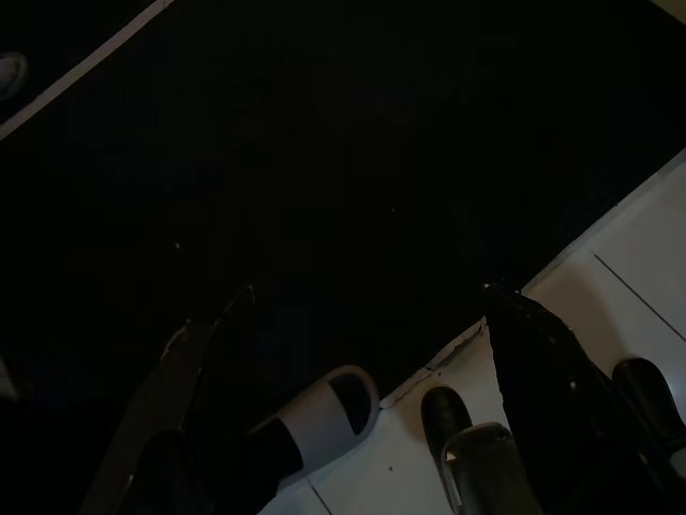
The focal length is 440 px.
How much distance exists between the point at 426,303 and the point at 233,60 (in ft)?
2.061

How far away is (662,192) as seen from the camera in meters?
0.689

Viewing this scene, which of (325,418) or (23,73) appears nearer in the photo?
(325,418)

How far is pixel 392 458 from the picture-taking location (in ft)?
2.097

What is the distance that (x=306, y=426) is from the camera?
2.033 feet

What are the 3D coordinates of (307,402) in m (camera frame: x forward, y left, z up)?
(0.636, 0.057, -0.214)

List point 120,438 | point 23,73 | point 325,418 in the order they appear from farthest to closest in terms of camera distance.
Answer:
point 23,73, point 325,418, point 120,438

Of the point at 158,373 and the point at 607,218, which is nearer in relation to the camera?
the point at 158,373

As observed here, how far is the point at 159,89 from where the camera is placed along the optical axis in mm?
903

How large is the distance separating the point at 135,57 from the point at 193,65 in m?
0.139

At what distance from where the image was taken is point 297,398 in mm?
654

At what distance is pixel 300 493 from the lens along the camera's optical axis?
63.3cm

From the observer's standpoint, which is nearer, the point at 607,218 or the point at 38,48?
the point at 607,218

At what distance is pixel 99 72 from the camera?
936mm

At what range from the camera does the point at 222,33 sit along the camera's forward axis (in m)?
0.911

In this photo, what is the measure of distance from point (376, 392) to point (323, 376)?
0.086 meters

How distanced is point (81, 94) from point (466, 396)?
0.970m

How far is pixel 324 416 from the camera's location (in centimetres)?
62.7

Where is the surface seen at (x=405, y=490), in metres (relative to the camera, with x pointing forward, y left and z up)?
(0.625, -0.085, -0.337)

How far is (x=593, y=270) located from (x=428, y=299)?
0.258m

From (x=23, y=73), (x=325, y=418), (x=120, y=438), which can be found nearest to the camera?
(x=120, y=438)

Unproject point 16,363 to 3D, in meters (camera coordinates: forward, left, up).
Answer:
(0.785, 0.596, -0.193)

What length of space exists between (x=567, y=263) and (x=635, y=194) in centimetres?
15.9
